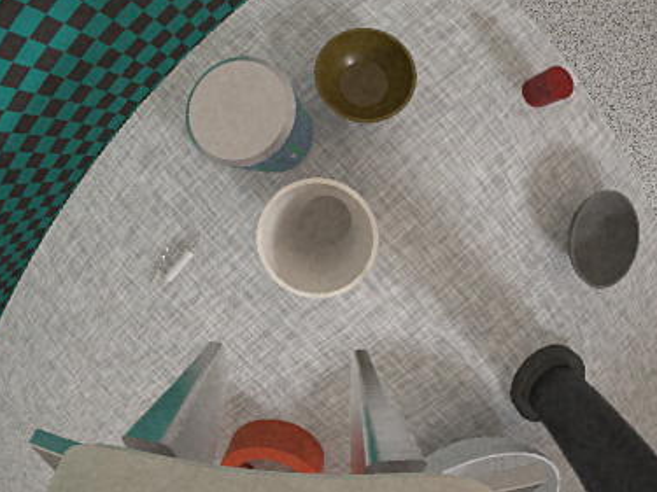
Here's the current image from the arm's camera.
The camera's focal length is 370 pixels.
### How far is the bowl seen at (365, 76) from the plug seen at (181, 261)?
236 mm

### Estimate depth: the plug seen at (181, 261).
322 mm

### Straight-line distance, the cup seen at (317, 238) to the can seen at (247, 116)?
149 mm

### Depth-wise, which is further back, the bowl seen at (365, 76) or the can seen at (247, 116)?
the bowl

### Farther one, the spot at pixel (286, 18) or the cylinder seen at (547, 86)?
the spot at pixel (286, 18)

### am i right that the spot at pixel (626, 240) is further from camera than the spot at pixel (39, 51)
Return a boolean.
false

